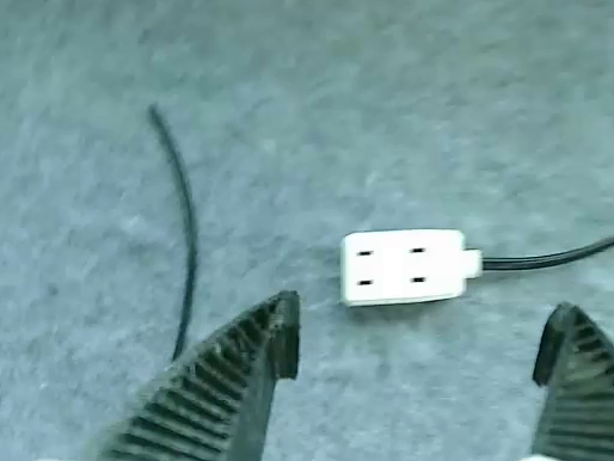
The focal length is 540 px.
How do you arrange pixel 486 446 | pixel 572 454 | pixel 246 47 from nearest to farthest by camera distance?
pixel 572 454, pixel 486 446, pixel 246 47

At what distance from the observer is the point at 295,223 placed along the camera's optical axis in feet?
0.813

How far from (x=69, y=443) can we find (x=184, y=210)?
0.112 metres

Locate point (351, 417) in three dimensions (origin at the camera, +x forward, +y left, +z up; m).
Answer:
(0.228, -0.019, -0.078)

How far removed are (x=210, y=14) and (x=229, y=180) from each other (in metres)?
0.089

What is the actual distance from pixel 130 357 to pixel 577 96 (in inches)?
9.18

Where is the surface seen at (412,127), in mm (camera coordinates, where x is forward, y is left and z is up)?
(247, -49, 48)

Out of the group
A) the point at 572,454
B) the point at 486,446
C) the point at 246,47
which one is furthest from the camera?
the point at 246,47

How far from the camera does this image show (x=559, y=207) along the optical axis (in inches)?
9.00

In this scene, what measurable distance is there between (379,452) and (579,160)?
0.152 meters

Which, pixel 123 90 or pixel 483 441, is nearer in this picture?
pixel 483 441

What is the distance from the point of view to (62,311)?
26.0 cm

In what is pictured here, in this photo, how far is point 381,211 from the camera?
24.2 centimetres

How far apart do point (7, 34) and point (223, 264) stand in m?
0.177

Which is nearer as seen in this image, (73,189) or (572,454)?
(572,454)

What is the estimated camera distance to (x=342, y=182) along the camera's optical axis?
24.8cm

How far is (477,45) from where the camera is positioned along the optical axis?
248mm

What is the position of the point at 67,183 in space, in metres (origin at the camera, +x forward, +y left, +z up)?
(0.272, 0.116, 0.023)

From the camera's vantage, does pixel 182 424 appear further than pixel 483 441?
No

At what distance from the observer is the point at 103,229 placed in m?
0.264

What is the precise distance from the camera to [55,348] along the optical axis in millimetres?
257

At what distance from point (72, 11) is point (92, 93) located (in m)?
0.050

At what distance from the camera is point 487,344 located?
0.223m
